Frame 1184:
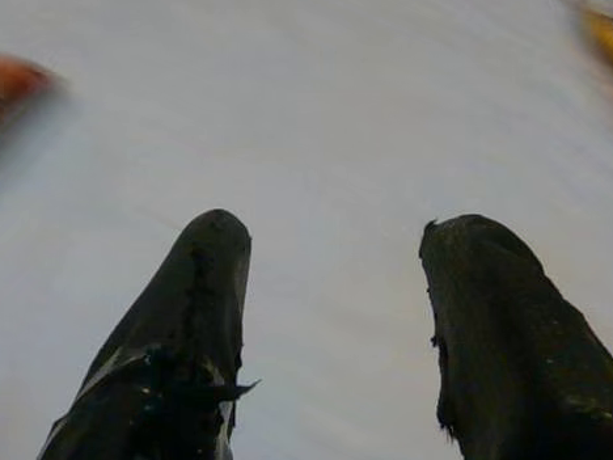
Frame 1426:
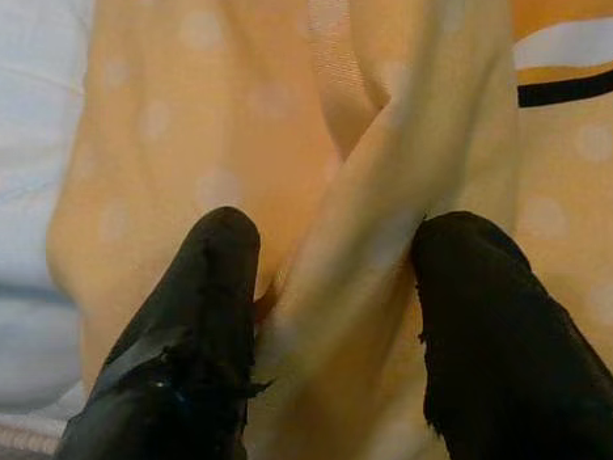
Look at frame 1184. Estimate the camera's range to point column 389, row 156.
Approx. 35.9 centimetres.

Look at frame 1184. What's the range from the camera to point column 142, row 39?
Approx. 42.4 centimetres.

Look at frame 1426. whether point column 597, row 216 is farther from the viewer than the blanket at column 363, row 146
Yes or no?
Yes.

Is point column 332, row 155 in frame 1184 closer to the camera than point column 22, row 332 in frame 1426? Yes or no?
No.

